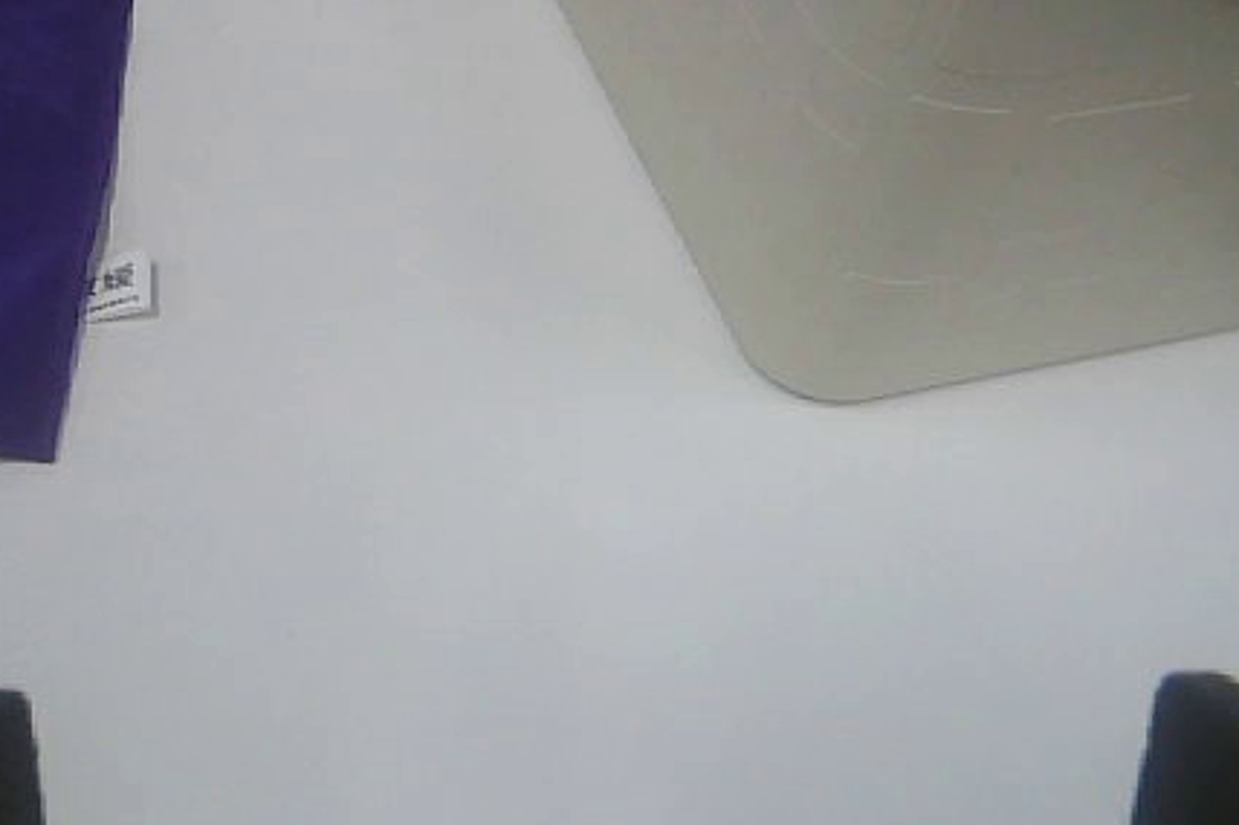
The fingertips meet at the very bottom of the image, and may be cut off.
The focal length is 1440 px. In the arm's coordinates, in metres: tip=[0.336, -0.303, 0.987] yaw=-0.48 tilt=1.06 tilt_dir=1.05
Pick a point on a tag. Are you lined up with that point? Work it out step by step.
Tag: pixel (120, 288)
Spot straight below the gripper: below the picture
Gap right in the picture: about -0.119 m
Gap up in the picture: about 0.270 m
Picture right, in the arm's axes = (cos(yaw), sin(yaw)) = (cos(-0.48), sin(-0.48)) = (0.887, -0.462)
Picture up, in the arm's axes = (-sin(yaw), cos(yaw)) = (0.462, 0.887)
Move = gap right * picture right + gap up * picture up = -0.119 * (0.887, -0.462) + 0.270 * (0.462, 0.887) = (0.019, 0.294) m
Goal = tip + move = (0.336, -0.303) + (0.019, 0.294) = (0.355, -0.009) m
Distance to move = sqrt(0.019^2 + 0.294^2) = 0.295 m
Lined up (within 0.02 m)? 0.295 >= 0.02, so no
